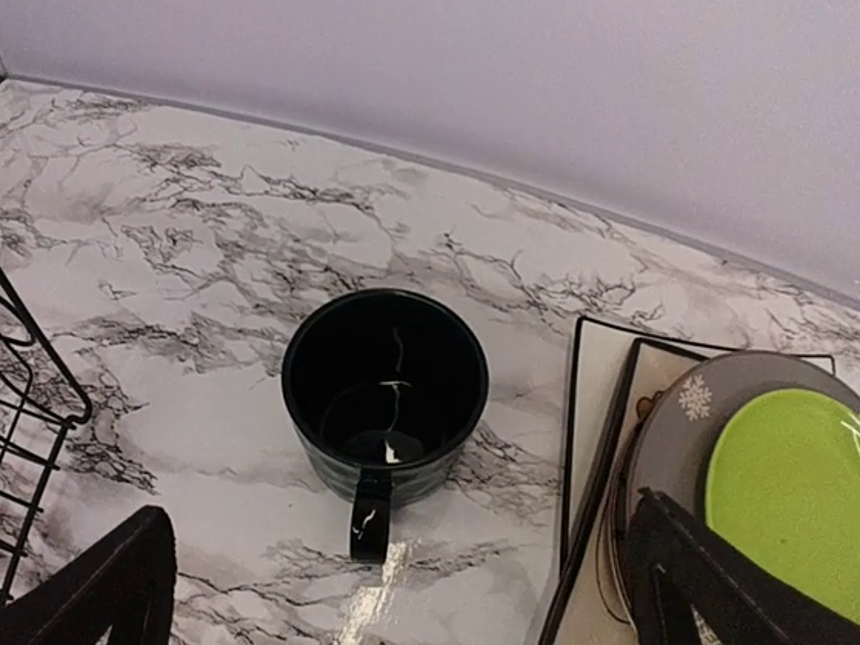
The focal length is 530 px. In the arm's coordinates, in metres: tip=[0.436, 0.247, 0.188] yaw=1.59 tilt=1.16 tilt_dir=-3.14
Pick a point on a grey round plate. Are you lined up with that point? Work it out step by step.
Grey round plate: pixel (677, 421)
Spot straight below the gripper: (384, 608)
Gap right in the picture ~ 0.153 m
Gap up in the picture ~ 0.077 m
Picture right, in the arm's axes = (cos(yaw), sin(yaw)) = (cos(1.59), sin(1.59)) = (-0.019, 1.000)
Picture up, in the arm's axes = (-sin(yaw), cos(yaw)) = (-1.000, -0.019)
Move = gap right * picture right + gap up * picture up = 0.153 * (-0.019, 1.000) + 0.077 * (-1.000, -0.019) = (-0.080, 0.152) m
New position = tip + move = (0.436, 0.247) + (-0.080, 0.152) = (0.356, 0.399) m
Length of the move = sqrt((-0.080)**2 + 0.152**2) = 0.172 m
Lined up (within 0.02 m)? 0.172 >= 0.02, so no
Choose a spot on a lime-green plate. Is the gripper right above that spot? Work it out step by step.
Lime-green plate: pixel (808, 484)
Spot straight below the gripper: (384, 608)
Gap right in the picture ~ 0.230 m
Gap up in the picture ~ 0.027 m
Picture right, in the arm's axes = (cos(yaw), sin(yaw)) = (cos(1.59), sin(1.59)) = (-0.019, 1.000)
Picture up, in the arm's axes = (-sin(yaw), cos(yaw)) = (-1.000, -0.019)
Move = gap right * picture right + gap up * picture up = 0.230 * (-0.019, 1.000) + 0.027 * (-1.000, -0.019) = (-0.031, 0.229) m
New position = tip + move = (0.436, 0.247) + (-0.031, 0.229) = (0.405, 0.476) m
Length of the move = sqrt((-0.031)**2 + 0.229**2) = 0.231 m
Lined up (within 0.02 m)? 0.231 >= 0.02, so no
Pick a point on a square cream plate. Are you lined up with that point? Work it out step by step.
Square cream plate: pixel (594, 367)
Spot straight below the gripper: (384, 608)
Gap right in the picture ~ 0.125 m
Gap up in the picture ~ 0.129 m
Picture right, in the arm's axes = (cos(yaw), sin(yaw)) = (cos(1.59), sin(1.59)) = (-0.019, 1.000)
Picture up, in the arm's axes = (-sin(yaw), cos(yaw)) = (-1.000, -0.019)
Move = gap right * picture right + gap up * picture up = 0.125 * (-0.019, 1.000) + 0.129 * (-1.000, -0.019) = (-0.131, 0.123) m
New position = tip + move = (0.436, 0.247) + (-0.131, 0.123) = (0.305, 0.370) m
Length of the move = sqrt((-0.131)**2 + 0.123**2) = 0.180 m
Lined up (within 0.02 m)? 0.180 >= 0.02, so no
